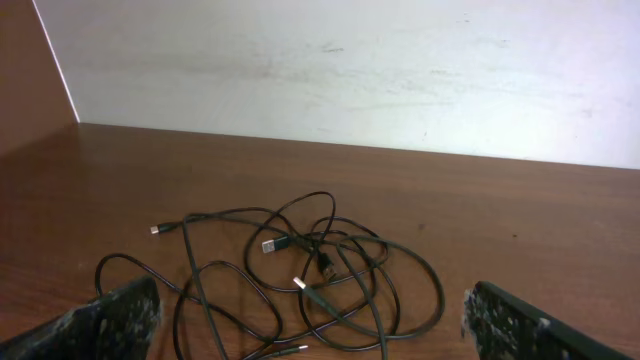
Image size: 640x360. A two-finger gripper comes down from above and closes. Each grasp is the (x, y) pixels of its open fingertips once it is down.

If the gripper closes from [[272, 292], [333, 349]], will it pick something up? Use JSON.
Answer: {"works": false, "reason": "misses"}

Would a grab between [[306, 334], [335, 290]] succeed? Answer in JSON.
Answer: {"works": true}

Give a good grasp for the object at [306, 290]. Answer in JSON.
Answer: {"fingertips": [[299, 324], [325, 289]]}

